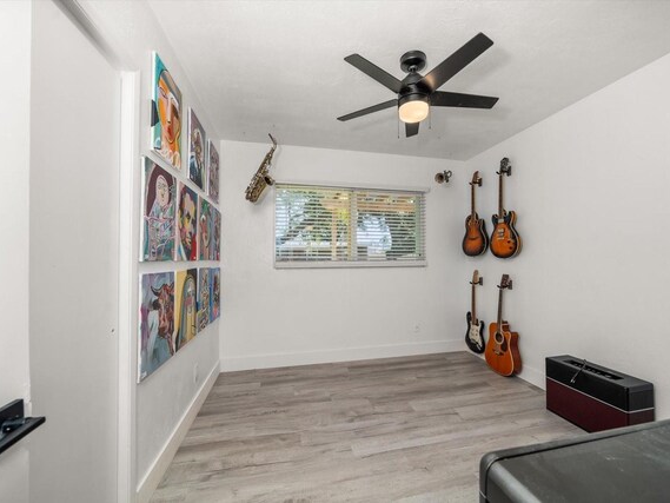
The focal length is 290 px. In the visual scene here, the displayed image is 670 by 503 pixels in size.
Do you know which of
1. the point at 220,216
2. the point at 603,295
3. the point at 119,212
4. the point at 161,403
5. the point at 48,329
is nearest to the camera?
the point at 48,329

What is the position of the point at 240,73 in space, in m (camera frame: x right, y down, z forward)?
(-0.66, -1.26, 2.09)

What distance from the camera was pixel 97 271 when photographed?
1.22 m

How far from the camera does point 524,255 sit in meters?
2.87

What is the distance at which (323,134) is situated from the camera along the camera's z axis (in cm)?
307

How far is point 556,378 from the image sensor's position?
220 cm

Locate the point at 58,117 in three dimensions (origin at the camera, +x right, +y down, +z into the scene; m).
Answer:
(-0.92, -0.45, 1.02)

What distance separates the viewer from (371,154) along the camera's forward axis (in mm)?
3580

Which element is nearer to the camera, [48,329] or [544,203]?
[48,329]

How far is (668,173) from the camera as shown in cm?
175

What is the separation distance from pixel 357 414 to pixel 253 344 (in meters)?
1.50

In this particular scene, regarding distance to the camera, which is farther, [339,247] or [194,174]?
[339,247]

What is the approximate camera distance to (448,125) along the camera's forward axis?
279 cm

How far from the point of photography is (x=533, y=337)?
108 inches

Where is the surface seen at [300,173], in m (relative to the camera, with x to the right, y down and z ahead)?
(-0.38, -0.90, 3.39)

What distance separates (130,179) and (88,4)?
2.07 ft

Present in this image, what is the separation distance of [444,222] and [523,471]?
11.2 feet

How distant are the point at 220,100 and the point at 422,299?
9.95ft

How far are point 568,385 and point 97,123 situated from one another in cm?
326

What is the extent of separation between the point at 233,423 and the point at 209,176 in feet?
6.68

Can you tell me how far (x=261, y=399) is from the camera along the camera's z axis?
2552 mm

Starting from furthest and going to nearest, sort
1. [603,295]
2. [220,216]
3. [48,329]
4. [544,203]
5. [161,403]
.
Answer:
[220,216] > [544,203] > [603,295] > [161,403] > [48,329]
